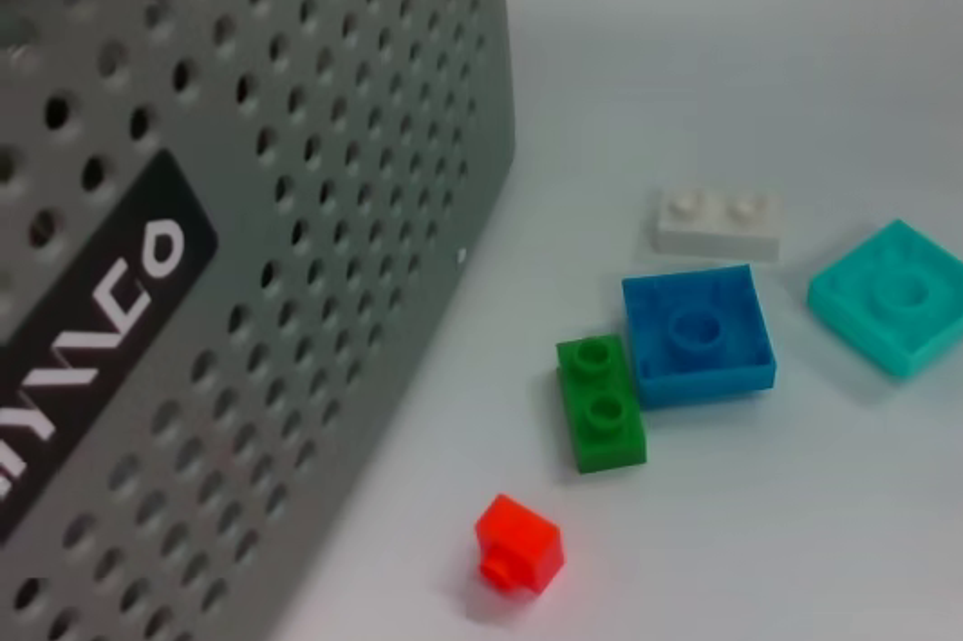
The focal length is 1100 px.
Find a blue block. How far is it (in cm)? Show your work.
Location: (897, 298)
Opposite edges: (846, 256), (957, 340)
Size in the image = √((957 − 846)² + (340 − 256)²) = 139 px
Physical size ≈ 3.2 cm
Distance from the camera = focal length × physical size ÷ size in the image = 1100 × 3.2 ÷ 139 = 25.3 cm
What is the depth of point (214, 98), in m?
0.158
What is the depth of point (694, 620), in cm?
22.6
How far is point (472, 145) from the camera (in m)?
0.261
